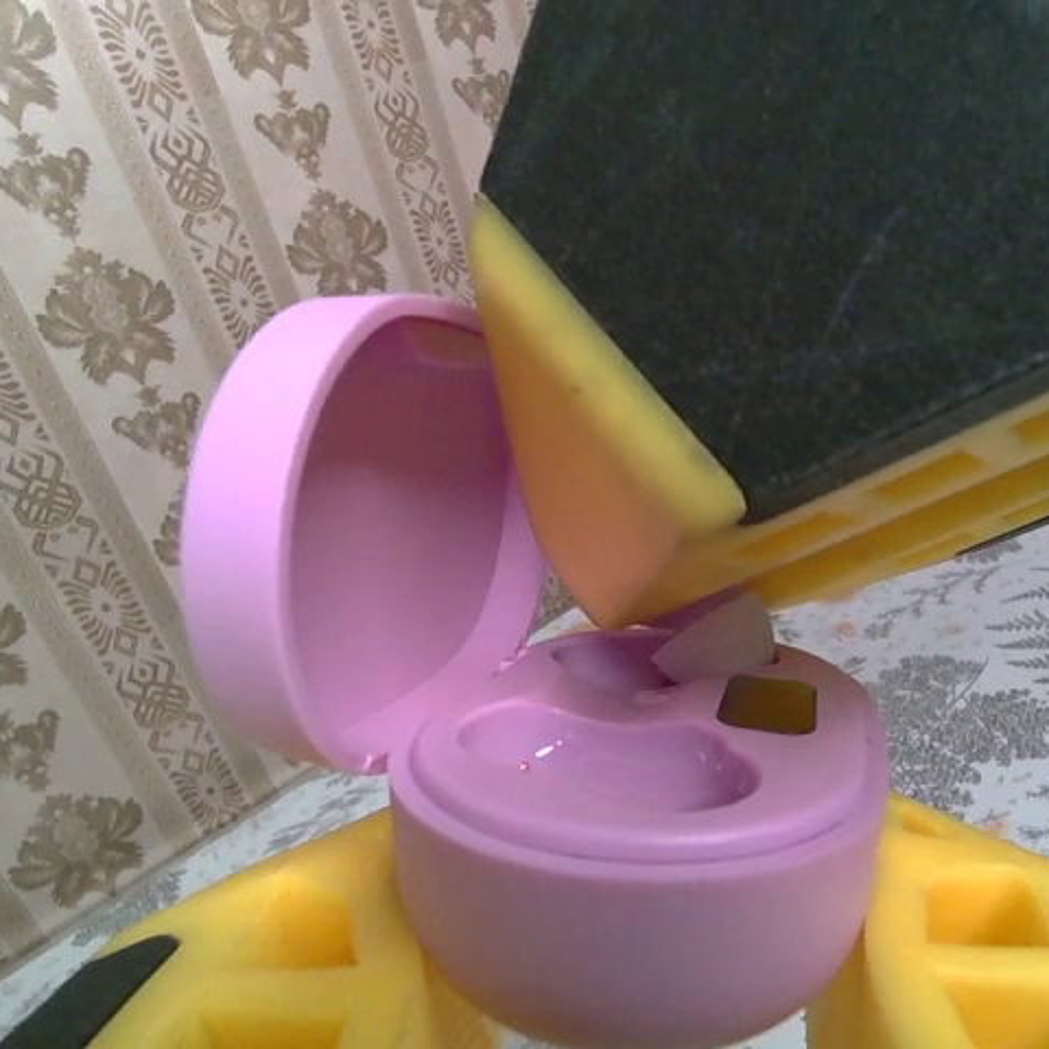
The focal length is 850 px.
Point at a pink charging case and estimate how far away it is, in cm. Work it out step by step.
Pixel: (639, 814)
Edge pixels: (210, 406), (820, 992)
Size in pixels = √((820 - 210)² + (992 - 406)²) = 846 px
Real size ≈ 5.9 cm
Depth = focal length × real size / size in pixels = 850 × 5.9 / 846 = 5.9 cm
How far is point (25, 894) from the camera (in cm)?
47.7
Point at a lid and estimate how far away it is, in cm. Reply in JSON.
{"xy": [363, 562], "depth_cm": 8.5}
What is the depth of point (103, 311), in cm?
46.5
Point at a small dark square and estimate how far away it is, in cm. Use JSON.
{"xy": [761, 704], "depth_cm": 7.8}
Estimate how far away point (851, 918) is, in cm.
6.1
